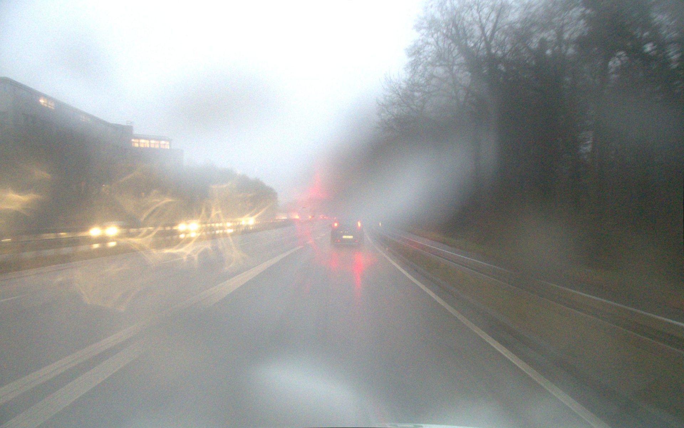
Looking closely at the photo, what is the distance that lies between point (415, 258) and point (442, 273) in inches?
196

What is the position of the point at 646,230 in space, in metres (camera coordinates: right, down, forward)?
(7.70, 0.49, 14.80)

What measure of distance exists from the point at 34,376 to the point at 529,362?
5.00 metres

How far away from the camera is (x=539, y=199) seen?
31585mm

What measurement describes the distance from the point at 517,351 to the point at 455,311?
2.84 m

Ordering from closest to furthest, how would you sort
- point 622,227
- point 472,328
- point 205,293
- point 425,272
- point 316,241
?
point 472,328
point 205,293
point 425,272
point 622,227
point 316,241

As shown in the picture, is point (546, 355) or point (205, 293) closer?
point (546, 355)

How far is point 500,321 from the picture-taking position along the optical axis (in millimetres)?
8568

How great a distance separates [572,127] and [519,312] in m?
14.0

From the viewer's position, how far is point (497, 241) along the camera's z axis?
2772cm

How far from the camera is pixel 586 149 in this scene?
19.9 meters

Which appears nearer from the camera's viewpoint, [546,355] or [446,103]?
[546,355]

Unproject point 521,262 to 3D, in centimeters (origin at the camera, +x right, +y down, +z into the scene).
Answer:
(619, 177, 2055)

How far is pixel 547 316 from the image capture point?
8.33m

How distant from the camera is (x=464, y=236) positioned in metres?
39.4

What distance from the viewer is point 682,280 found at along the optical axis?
14.3 metres

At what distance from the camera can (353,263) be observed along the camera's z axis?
27.3 m

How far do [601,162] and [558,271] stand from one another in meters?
3.40

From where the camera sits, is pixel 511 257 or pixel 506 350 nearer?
pixel 506 350

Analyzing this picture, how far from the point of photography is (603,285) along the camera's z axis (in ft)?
46.0

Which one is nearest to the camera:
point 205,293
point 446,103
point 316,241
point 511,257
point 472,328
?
point 472,328

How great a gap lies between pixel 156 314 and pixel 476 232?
105 feet

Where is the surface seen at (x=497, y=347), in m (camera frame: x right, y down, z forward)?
(1.80, 1.56, 6.91)
